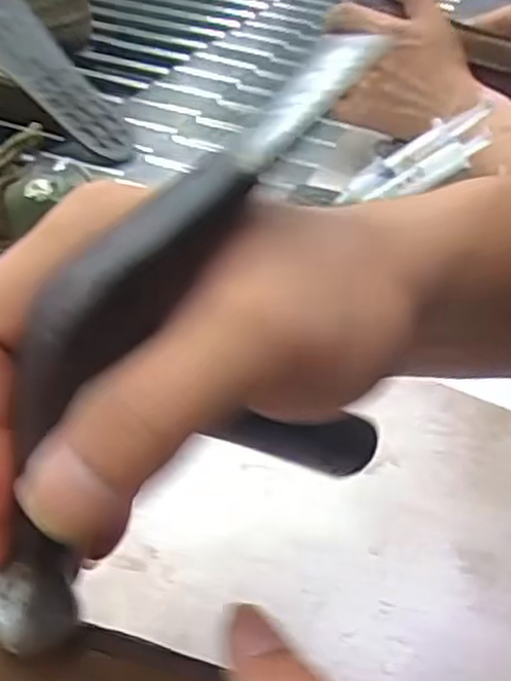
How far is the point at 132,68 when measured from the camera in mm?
1025

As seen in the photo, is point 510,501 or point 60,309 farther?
point 510,501

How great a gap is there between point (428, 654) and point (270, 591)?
0.237 feet

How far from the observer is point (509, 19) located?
755 mm

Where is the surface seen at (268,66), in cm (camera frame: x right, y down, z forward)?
(1.6, -38.2, 107.5)

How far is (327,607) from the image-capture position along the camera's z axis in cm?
31.6

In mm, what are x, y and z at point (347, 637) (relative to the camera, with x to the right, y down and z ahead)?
(40, 129, 306)

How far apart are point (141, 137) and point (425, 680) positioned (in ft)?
2.20

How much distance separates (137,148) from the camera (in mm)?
804

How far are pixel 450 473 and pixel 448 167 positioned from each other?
0.21 m

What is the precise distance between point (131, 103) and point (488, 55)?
0.42m

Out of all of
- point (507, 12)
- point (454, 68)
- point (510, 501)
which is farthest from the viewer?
point (507, 12)

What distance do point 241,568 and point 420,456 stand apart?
126mm

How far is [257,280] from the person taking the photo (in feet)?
0.54

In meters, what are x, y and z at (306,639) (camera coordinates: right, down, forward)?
(0.022, 0.129, 0.303)

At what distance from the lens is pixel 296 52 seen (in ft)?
3.73

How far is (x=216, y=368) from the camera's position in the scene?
15.1 centimetres

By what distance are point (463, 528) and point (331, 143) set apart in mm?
602

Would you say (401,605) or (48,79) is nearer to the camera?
(401,605)

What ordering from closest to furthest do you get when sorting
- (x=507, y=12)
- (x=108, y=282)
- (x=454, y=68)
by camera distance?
(x=108, y=282), (x=454, y=68), (x=507, y=12)

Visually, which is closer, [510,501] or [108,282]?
[108,282]

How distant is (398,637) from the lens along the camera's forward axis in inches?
12.17

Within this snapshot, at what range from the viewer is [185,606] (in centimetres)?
30.8
